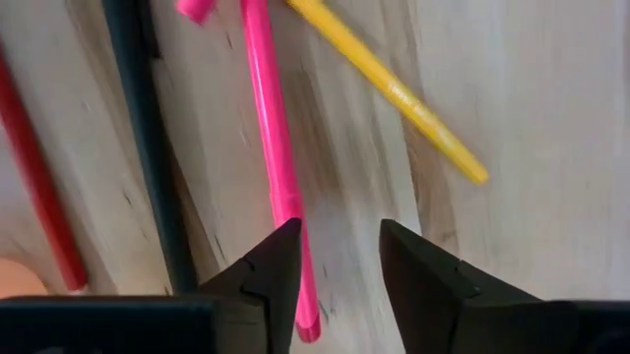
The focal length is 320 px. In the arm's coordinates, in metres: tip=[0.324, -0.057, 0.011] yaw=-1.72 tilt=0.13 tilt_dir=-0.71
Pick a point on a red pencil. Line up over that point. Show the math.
Red pencil: pixel (40, 187)
Spot straight below the gripper: (337, 210)
Gap right in the image ≈ -0.112 m
Gap up in the image ≈ 0.014 m
Image right, in the arm's axes = (cos(yaw), sin(yaw)) = (cos(-1.72), sin(-1.72)) = (-0.149, -0.989)
Image up, in the arm's axes = (-sin(yaw), cos(yaw)) = (0.989, -0.149)
Move = gap right × image right + gap up × image up = -0.112 × (-0.149, -0.989) + 0.014 × (0.989, -0.149) = (0.031, 0.109) m
Goal = tip + move = (0.324, -0.057) + (0.031, 0.109) = (0.355, 0.052) m
Length of the move = √(0.031² + 0.109²) = 0.113 m
Lined up before moving (within 0.02 m)? 0.113 ≥ 0.02, so no
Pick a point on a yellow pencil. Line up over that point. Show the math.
Yellow pencil: pixel (395, 88)
Spot straight below the gripper: (337, 210)
Gap right in the image ≈ 0.022 m
Gap up in the image ≈ 0.049 m
Image right, in the arm's axes = (cos(yaw), sin(yaw)) = (cos(-1.72), sin(-1.72)) = (-0.149, -0.989)
Image up, in the arm's axes = (-sin(yaw), cos(yaw)) = (0.989, -0.149)
Move = gap right × image right + gap up × image up = 0.022 × (-0.149, -0.989) + 0.049 × (0.989, -0.149) = (0.045, -0.029) m
Goal = tip + move = (0.324, -0.057) + (0.045, -0.029) = (0.369, -0.086) m
Length of the move = √(0.045² + (-0.029)²) = 0.054 m
Lined up before moving (within 0.02 m)? 0.054 ≥ 0.02, so no
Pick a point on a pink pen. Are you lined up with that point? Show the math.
Pink pen: pixel (276, 147)
Spot straight below the gripper: (337, 210)
Gap right in the image ≈ -0.024 m
Gap up in the image ≈ 0.029 m
Image right, in the arm's axes = (cos(yaw), sin(yaw)) = (cos(-1.72), sin(-1.72)) = (-0.149, -0.989)
Image up, in the arm's axes = (-sin(yaw), cos(yaw)) = (0.989, -0.149)
Move = gap right × image right + gap up × image up = -0.024 × (-0.149, -0.989) + 0.029 × (0.989, -0.149) = (0.032, 0.019) m
Goal = tip + move = (0.324, -0.057) + (0.032, 0.019) = (0.356, -0.038) m
Length of the move = √(0.032² + 0.019²) = 0.037 m
Lined up (within 0.02 m)? 0.037 ≥ 0.02, so no
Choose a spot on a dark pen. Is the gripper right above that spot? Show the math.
Dark pen: pixel (148, 156)
Spot straight below the gripper: (337, 210)
Gap right in the image ≈ -0.071 m
Gap up in the image ≈ 0.026 m
Image right, in the arm's axes = (cos(yaw), sin(yaw)) = (cos(-1.72), sin(-1.72)) = (-0.149, -0.989)
Image up, in the arm's axes = (-sin(yaw), cos(yaw)) = (0.989, -0.149)
Move = gap right × image right + gap up × image up = -0.071 × (-0.149, -0.989) + 0.026 × (0.989, -0.149) = (0.036, 0.066) m
Goal = tip + move = (0.324, -0.057) + (0.036, 0.066) = (0.360, 0.009) m
Length of the move = √(0.036² + 0.066²) = 0.075 m
Lined up (within 0.02 m)? 0.075 ≥ 0.02, so no
